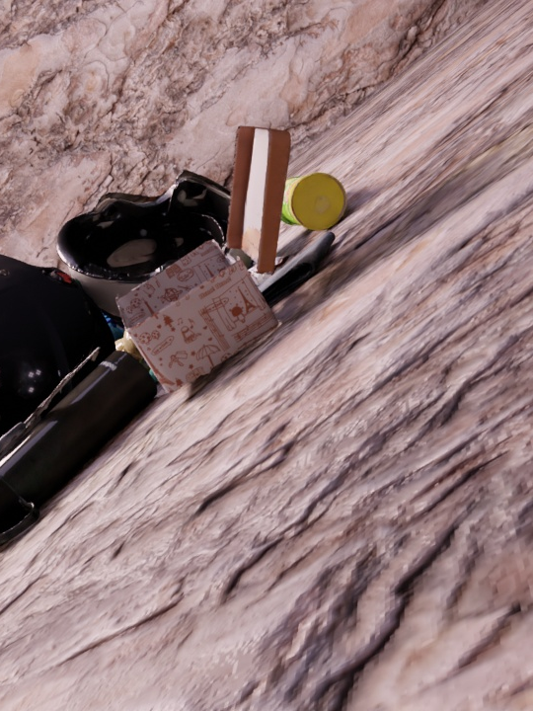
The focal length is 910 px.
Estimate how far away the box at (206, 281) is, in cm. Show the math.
Edge pixels: (289, 136), (139, 354)
Real size ≈ 26.3 cm
Size in the image = sqrt((289 - 139)^2 + (354 - 136)^2) = 265 px
Depth = focal length * real size / size in the image = 910 * 26.3 / 265 = 90.3 cm
